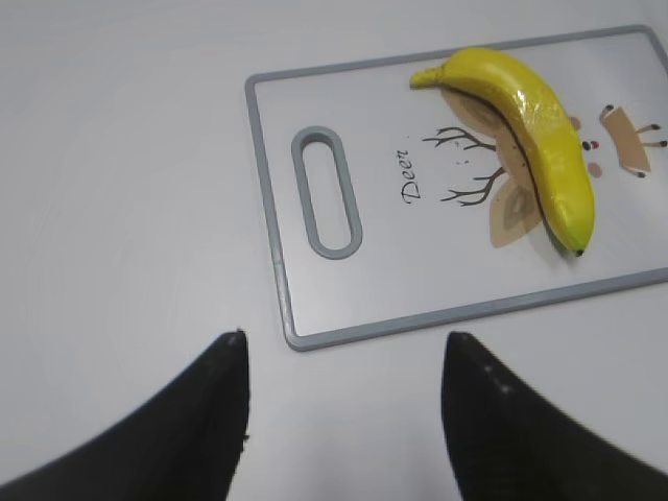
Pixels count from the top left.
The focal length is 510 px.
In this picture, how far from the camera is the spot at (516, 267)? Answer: About 36.4 centimetres.
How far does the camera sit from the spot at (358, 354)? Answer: Estimated at 34.2 centimetres.
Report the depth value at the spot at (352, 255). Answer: Somewhere near 36.3 centimetres.
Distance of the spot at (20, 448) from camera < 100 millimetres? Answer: no
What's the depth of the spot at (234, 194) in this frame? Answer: I'd estimate 38.3 centimetres.
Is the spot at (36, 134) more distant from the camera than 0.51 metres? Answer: no
